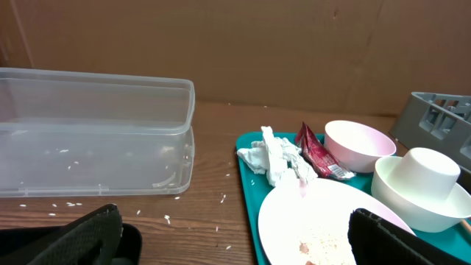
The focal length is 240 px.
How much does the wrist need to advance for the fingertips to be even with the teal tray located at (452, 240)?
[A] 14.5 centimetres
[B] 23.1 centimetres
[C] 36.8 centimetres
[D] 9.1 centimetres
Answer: A
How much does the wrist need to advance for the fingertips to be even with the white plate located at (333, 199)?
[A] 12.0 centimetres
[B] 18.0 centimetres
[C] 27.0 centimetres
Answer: B
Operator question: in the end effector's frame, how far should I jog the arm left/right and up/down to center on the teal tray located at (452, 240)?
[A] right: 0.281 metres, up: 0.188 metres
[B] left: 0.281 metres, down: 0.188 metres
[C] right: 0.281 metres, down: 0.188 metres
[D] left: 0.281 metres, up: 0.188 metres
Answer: C
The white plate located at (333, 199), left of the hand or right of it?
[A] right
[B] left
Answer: A
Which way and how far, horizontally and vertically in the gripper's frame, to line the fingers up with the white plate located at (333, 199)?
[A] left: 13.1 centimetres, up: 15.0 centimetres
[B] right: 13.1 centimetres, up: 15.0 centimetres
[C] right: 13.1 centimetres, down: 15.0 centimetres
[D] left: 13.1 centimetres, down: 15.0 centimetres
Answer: C
